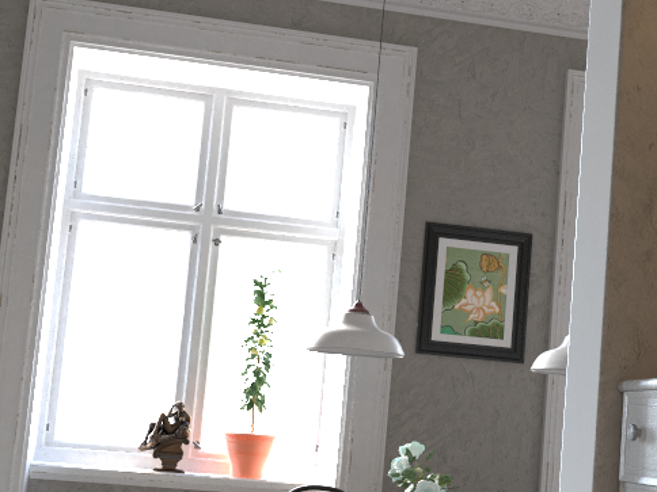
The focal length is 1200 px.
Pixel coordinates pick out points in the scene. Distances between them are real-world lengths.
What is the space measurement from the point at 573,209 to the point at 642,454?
12.5 ft

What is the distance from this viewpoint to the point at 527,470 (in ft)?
18.1

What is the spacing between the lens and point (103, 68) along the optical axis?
18.9 ft

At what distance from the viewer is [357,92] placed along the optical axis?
18.9ft

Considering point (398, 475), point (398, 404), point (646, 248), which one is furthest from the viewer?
point (398, 404)

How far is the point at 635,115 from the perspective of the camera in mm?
2191

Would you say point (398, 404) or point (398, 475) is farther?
point (398, 404)

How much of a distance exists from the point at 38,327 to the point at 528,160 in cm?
238

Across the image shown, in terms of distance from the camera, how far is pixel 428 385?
217 inches

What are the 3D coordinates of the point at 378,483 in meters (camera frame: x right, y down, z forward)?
(0.22, 1.07, 5.37)

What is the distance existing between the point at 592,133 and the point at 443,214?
10.9 feet

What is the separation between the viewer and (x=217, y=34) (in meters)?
5.55

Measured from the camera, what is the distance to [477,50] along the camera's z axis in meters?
5.76

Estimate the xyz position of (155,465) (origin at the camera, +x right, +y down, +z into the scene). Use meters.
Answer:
(-0.81, 1.03, 5.63)

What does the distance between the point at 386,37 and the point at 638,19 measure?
140 inches

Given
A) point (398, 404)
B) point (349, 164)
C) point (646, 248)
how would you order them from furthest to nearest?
point (349, 164), point (398, 404), point (646, 248)

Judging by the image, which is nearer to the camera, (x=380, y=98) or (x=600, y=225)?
(x=600, y=225)

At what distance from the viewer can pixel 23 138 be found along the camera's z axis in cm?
536

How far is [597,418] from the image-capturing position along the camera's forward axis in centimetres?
210

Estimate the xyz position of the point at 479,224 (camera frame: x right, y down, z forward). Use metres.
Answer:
(0.71, -0.10, 5.65)

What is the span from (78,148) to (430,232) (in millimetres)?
1728

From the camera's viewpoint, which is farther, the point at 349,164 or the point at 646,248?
the point at 349,164

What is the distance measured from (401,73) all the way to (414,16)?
0.98 feet
